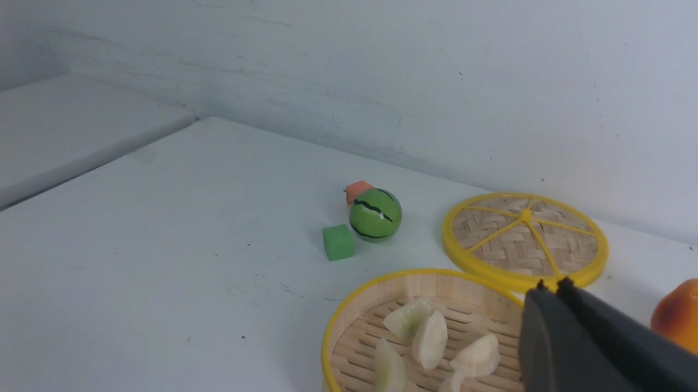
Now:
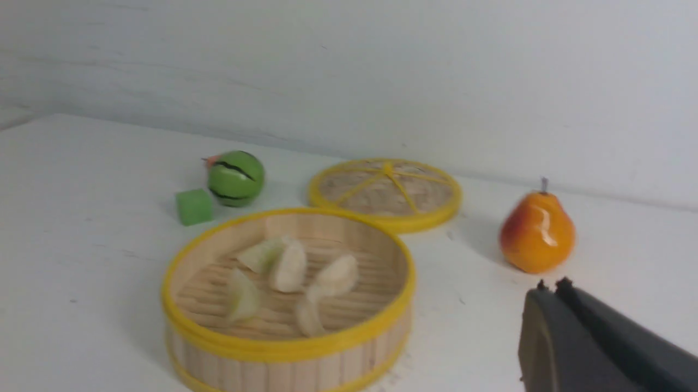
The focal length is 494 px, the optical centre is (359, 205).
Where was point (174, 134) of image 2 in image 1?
[314, 147]
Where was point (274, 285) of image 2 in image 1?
[417, 358]
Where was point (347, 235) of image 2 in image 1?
[487, 302]
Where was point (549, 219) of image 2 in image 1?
out of view
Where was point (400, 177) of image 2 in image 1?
[539, 226]
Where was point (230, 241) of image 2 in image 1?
[375, 298]
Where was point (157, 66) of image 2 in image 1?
[302, 82]
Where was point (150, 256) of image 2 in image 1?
[300, 293]
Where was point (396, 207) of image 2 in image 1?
[535, 264]
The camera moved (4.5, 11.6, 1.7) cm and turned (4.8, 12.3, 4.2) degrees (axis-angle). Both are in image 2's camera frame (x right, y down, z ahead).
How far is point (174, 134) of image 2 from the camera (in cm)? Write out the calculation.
In image 1: (314, 147)
Lens distortion: small
Corrected for the turn = (314, 147) rotated by (-4.8, -12.3, -4.2) degrees = (201, 195)
Parallax in y = 195 - 134 = 61 px
Pixels from centre = 195 - 205 = -10 px
Depth = (focal length * move down - pixels from centre * move ahead) / parallax = (494 * 11.6 - (-10) * 1.7) / 61 = (5730.4 - (-17)) / 61 = 5747.4 / 61 = 94.2 cm
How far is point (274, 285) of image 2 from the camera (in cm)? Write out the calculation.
In image 1: (417, 358)
Lens distortion: small
Corrected for the turn = (417, 358) rotated by (-4.8, -12.3, -4.2) degrees = (324, 403)
Parallax in y = 403 - 285 = 118 px
Pixels from centre = 403 - 205 = 198 px
Depth = (focal length * move down - pixels from centre * move ahead) / parallax = (494 * 11.6 - 198 * 1.7) / 118 = (5730.4 - 336.6) / 118 = 5393.8 / 118 = 45.7 cm
